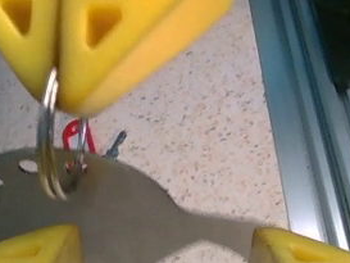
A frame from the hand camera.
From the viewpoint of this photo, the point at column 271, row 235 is 8.8 centimetres away.
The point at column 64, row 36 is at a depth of 6.8 centimetres.
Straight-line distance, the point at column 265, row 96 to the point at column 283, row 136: 3.8 centimetres.
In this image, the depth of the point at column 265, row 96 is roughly 39.7 centimetres.
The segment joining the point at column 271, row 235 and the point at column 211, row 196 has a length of 26.0 centimetres.
